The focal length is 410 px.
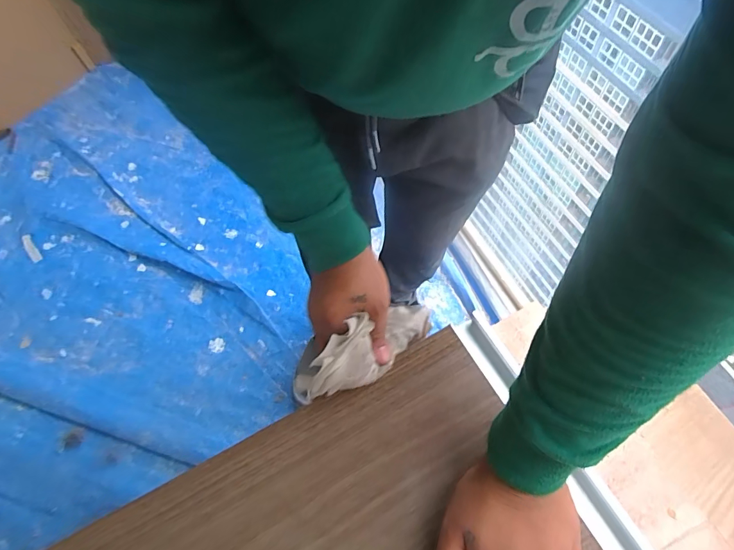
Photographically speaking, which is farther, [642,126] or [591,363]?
[591,363]

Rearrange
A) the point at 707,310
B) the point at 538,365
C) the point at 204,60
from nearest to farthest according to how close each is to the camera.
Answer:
the point at 707,310 < the point at 538,365 < the point at 204,60

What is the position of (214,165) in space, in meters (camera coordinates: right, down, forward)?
(-0.478, -0.354, 1.390)

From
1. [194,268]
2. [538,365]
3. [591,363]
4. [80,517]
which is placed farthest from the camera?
[194,268]

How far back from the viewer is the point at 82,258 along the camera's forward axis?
50.60 inches

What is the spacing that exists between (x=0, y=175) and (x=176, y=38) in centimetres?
155.0

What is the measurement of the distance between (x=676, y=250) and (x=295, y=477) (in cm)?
33.6

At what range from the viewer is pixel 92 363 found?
3.738 feet

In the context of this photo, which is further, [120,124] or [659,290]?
[120,124]

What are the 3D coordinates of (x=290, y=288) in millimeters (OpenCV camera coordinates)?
(-207, 38, 1192)

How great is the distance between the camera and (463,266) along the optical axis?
1.142 m

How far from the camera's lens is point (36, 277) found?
1.284 metres

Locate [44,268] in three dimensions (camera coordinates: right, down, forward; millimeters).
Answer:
(-908, -18, 1296)

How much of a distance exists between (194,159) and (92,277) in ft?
1.513

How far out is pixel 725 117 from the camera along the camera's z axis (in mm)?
139

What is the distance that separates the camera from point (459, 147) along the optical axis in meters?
0.481

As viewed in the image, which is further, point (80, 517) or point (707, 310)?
point (80, 517)

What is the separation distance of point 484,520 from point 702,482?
23.5 centimetres

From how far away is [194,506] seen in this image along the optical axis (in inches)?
14.47

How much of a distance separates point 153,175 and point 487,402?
53.52 inches

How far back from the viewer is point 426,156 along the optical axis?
1.633 feet

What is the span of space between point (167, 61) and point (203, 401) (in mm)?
936

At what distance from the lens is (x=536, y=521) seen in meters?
0.294
